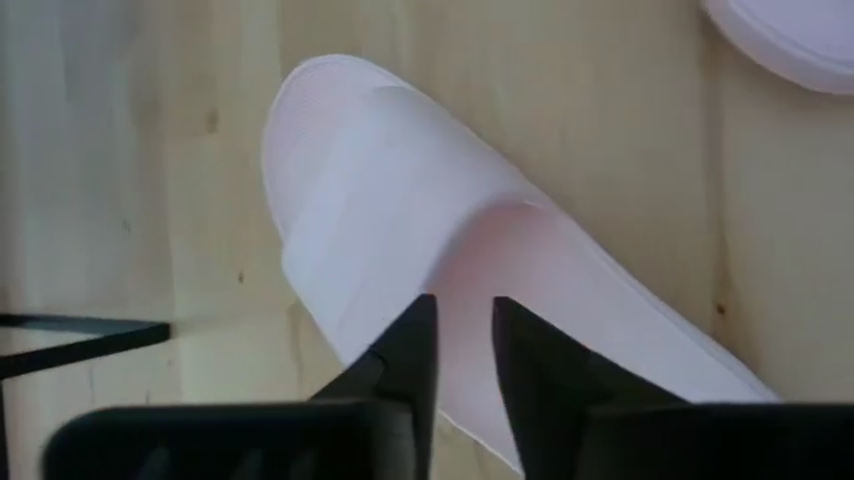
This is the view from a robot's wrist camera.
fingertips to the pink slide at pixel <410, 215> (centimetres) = 5.2
